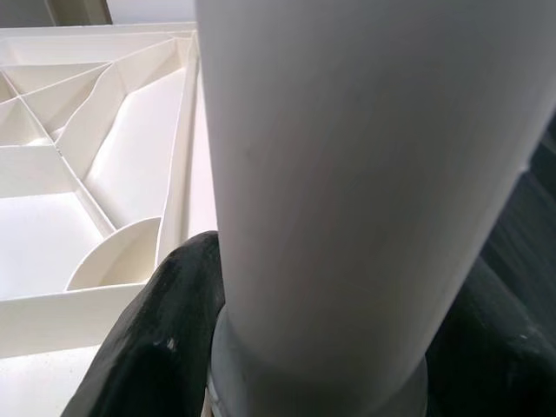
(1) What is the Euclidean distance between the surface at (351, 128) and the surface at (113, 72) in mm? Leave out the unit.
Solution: 290
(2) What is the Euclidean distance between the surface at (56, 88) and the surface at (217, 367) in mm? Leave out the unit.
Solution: 267
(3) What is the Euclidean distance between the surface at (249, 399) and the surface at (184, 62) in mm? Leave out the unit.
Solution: 299
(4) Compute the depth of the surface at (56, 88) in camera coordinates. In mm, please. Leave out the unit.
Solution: 255
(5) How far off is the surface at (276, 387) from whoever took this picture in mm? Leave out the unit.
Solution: 60
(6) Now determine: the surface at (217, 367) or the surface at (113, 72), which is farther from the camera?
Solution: surface at (113, 72)
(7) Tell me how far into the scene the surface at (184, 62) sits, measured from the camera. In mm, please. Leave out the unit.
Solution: 305
